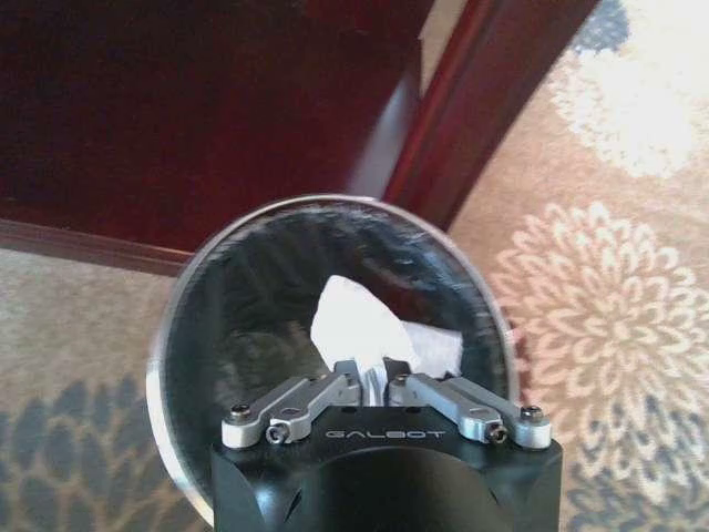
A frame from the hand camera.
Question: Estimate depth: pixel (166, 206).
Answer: Roughly 489 millimetres from the viewpoint.

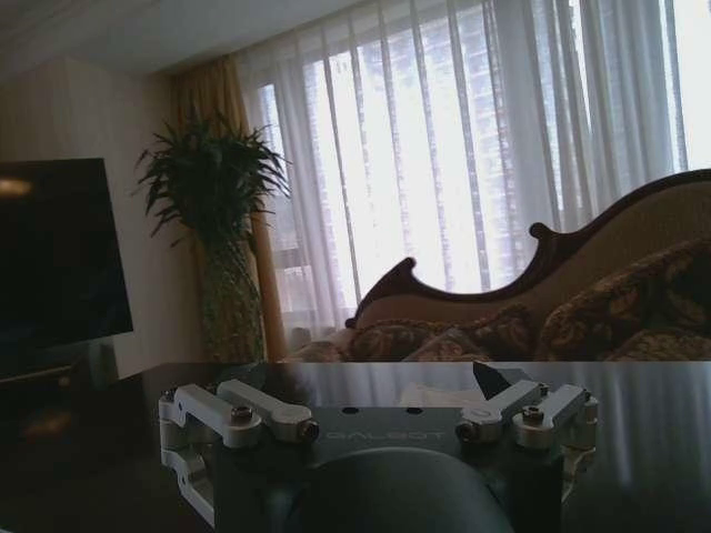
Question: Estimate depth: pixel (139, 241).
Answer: Roughly 2643 millimetres from the viewpoint.

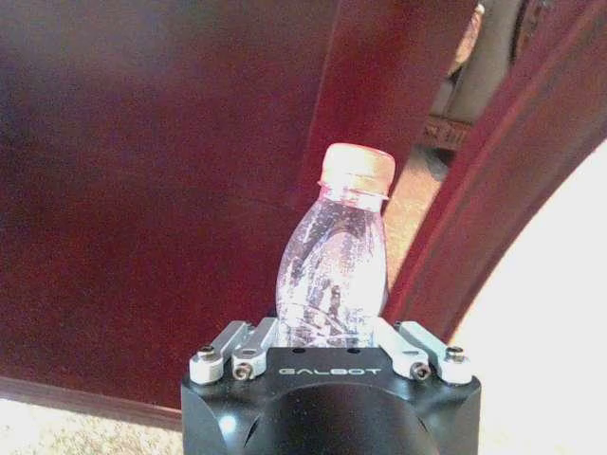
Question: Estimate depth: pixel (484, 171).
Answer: Roughly 280 millimetres from the viewpoint.

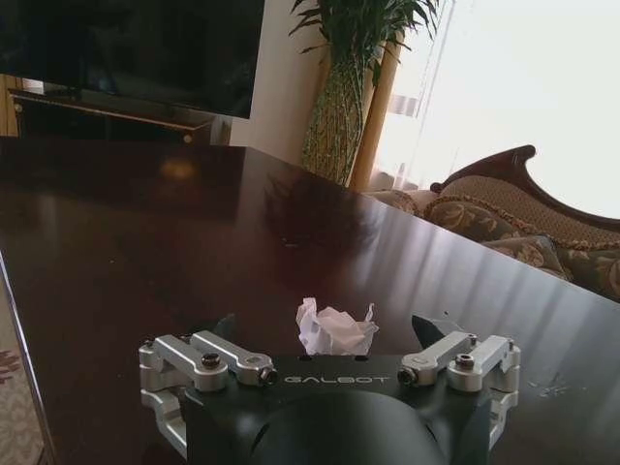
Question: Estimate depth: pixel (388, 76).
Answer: Roughly 2471 millimetres from the viewpoint.

